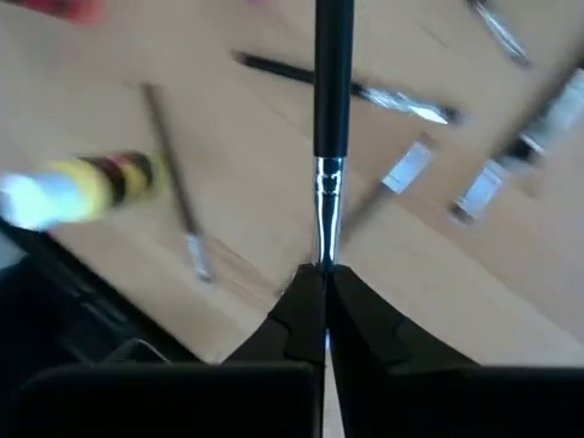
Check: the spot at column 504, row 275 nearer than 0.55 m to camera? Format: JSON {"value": true}
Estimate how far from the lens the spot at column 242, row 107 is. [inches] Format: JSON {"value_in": 9.7}
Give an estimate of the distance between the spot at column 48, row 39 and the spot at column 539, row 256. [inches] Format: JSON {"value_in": 13.7}
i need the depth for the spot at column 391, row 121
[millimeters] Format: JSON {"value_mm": 226}
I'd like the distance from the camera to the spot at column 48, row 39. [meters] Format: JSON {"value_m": 0.273}
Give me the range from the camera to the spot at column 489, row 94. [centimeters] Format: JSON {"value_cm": 20.9}
